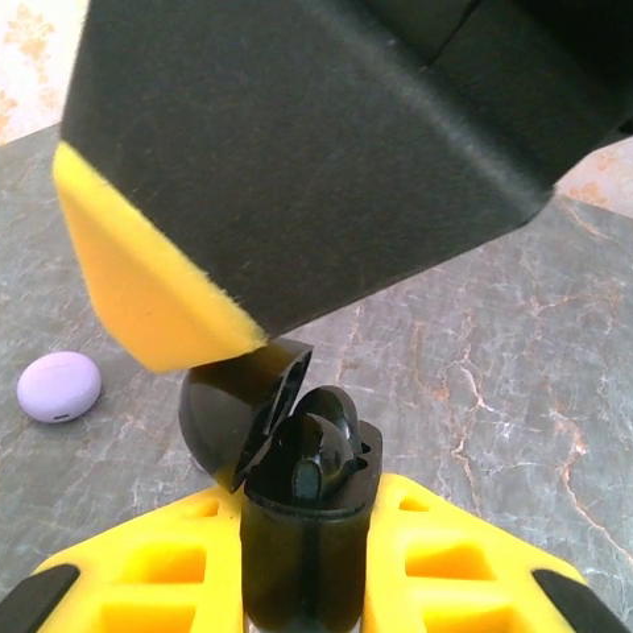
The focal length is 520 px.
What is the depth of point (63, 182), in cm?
6.2
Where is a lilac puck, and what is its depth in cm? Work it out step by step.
Pixel: (60, 387)
Edge pixels: (17, 387), (102, 387)
Apparent size = 102 - 17 = 85 px
Actual size ~ 4.9 cm
Distance from the camera = focal length * actual size / apparent size = 520 * 4.9 / 85 = 30.0 cm
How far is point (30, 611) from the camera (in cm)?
5.4
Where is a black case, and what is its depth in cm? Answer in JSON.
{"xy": [300, 541], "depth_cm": 7.0}
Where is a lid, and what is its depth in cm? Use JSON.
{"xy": [234, 420], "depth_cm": 7.1}
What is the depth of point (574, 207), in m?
0.55
